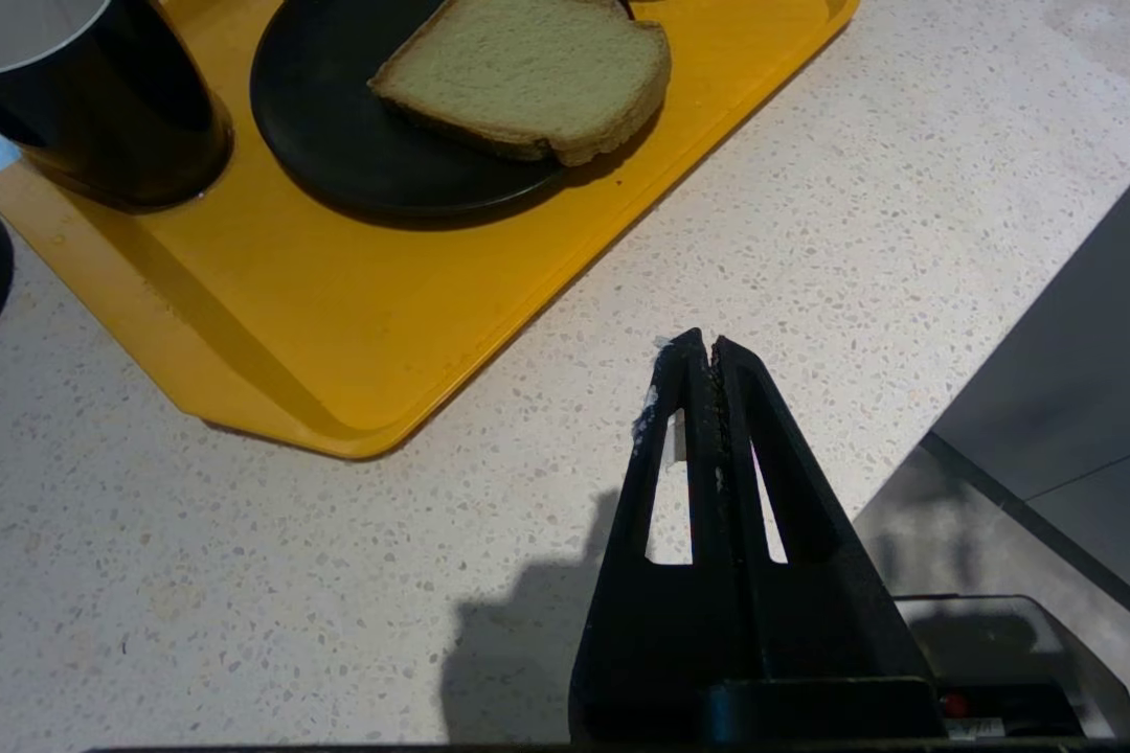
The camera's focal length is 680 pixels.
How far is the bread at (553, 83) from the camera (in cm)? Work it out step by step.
Real size ≈ 15.1 cm
Endpoints: (369, 83), (667, 83)
Size in the image = 667 - 369 = 298 px
Distance = focal length * real size / size in the image = 680 * 15.1 / 298 = 34.5 cm
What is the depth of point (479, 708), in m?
0.259
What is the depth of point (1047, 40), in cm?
39.1
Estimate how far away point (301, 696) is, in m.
0.262
